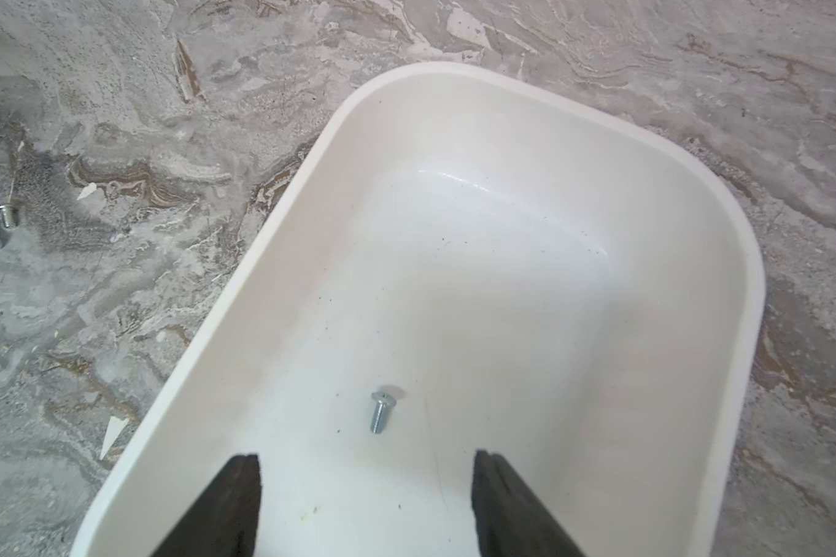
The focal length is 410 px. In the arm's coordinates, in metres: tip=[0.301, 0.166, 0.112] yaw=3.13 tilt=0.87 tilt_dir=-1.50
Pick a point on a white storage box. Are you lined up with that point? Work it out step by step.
White storage box: at (353, 114)
Spot straight below the gripper: (391, 451)
Error right in the picture ≈ -0.012 m
Error up in the picture ≈ 0.125 m
Picture right, in the arm's axes = (cos(yaw), sin(yaw)) = (cos(3.13), sin(3.13)) = (-1.000, 0.012)
Picture up, in the arm's axes = (-sin(yaw), cos(yaw)) = (-0.012, -1.000)
Move = error right · picture right + error up · picture up = -0.012 · (-1.000, 0.012) + 0.125 · (-0.012, -1.000) = (0.011, -0.125) m
Target = tip + move = (0.301, 0.166) + (0.011, -0.125) = (0.312, 0.041) m
Distance to move = √(0.011² + (-0.125)²) = 0.125 m
Lined up (within 0.02 m)? 0.125 ≥ 0.02, so no
